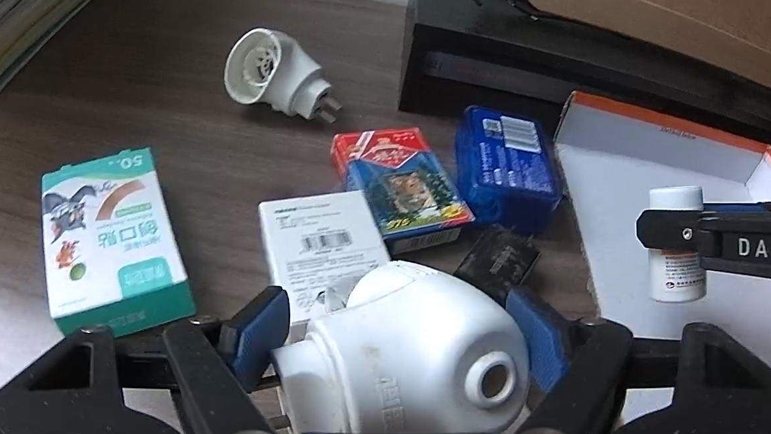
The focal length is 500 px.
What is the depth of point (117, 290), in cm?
19.4
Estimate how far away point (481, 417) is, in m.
0.11
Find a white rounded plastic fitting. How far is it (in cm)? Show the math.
Pixel: (266, 68)
Opposite edges: (277, 110), (293, 39)
Span in the image = sqrt((293 - 277)^2 + (110 - 39)^2) = 73 px
True span: about 5.1 cm
Distance = focal length * true span / span in the image = 500 * 5.1 / 73 = 34.9 cm
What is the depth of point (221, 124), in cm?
33.4
